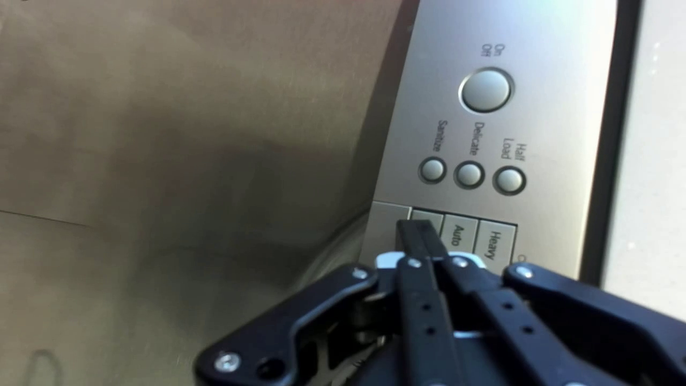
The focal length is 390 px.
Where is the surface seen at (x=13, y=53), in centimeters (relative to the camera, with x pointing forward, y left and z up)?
(48.6, 41.0, 17.6)

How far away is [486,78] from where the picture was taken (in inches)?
7.34

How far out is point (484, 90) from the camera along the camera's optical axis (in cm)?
18.5

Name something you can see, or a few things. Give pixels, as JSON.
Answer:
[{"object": "flat button", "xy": [430, 215]}]

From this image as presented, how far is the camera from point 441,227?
17.8 cm

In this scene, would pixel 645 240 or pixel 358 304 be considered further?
pixel 645 240

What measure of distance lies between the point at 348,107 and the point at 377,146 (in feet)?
0.11

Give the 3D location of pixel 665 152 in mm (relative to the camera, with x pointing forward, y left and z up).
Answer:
(152, -124, 17)

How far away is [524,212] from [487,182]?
20 mm

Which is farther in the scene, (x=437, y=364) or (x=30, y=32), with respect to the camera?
(x=30, y=32)

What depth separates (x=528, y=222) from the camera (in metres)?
0.17

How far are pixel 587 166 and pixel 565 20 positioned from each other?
70mm

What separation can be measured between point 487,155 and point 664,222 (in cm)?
6.9

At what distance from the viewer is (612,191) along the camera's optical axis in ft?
0.52

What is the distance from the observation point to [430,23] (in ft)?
0.69

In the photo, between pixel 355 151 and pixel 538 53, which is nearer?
pixel 538 53

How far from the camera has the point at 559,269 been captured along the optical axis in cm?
15.7

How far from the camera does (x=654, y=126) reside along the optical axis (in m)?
0.16
